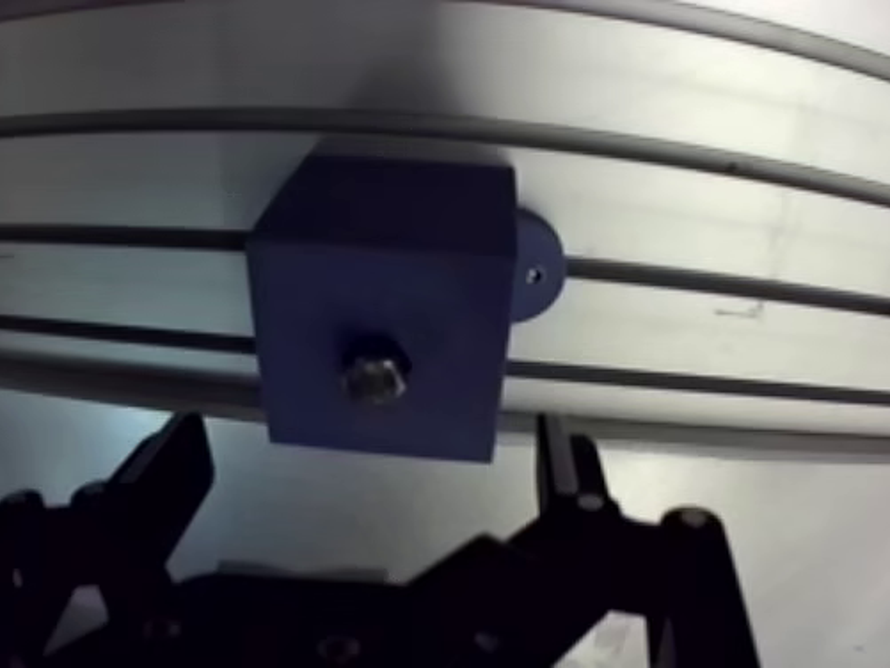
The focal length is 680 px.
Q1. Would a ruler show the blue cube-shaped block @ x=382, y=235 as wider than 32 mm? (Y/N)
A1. Y

